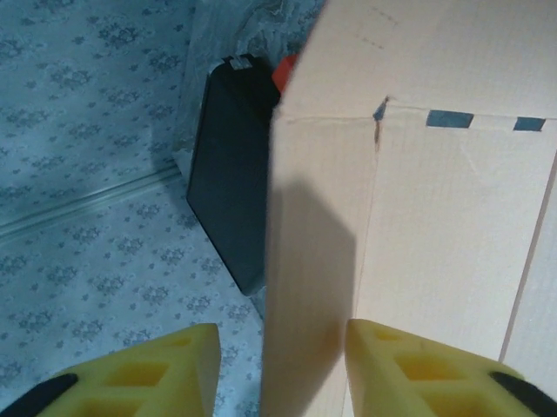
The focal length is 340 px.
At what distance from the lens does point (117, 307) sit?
647mm

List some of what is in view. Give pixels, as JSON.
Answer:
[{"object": "folded panel", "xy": [312, 261]}]

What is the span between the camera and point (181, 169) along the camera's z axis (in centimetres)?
74.8

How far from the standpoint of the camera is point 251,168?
1.148 ft

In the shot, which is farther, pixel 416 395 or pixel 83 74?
pixel 83 74

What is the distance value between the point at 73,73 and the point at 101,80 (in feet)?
0.130

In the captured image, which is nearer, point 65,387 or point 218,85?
point 65,387

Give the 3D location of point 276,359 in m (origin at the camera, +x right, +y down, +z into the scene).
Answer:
(-0.001, 0.037, 0.084)

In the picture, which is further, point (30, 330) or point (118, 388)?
point (30, 330)

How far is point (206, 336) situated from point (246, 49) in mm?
377

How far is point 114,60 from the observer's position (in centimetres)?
45.8

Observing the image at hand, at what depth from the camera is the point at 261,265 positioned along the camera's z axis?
16.85 inches

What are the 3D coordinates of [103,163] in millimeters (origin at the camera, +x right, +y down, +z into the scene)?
(-338, -87, 647)

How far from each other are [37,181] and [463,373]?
0.702 meters

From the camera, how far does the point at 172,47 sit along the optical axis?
0.494 meters

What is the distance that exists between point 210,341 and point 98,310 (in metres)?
0.661

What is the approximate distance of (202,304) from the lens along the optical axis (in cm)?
70.2

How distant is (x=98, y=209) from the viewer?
71.1 centimetres
